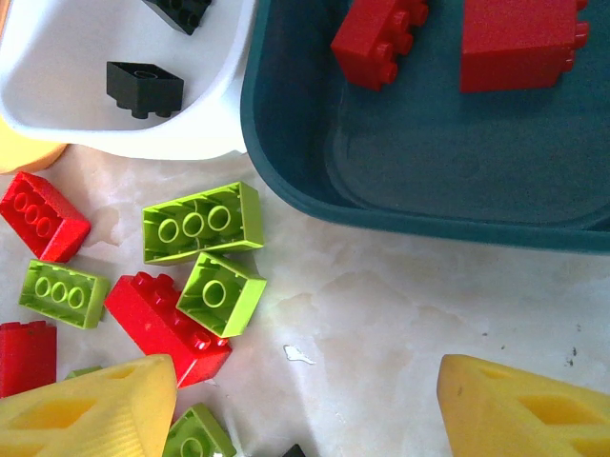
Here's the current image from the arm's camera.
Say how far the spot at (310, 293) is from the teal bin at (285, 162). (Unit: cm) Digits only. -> 7.1
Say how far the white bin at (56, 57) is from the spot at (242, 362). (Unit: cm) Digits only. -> 21.7
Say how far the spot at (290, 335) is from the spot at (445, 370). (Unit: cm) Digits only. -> 10.9
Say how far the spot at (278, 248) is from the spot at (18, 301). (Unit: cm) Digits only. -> 18.3
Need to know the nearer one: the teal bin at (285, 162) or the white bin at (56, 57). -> teal bin
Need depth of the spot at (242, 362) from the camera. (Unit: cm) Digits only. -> 19.5
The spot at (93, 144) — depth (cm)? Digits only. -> 17.4
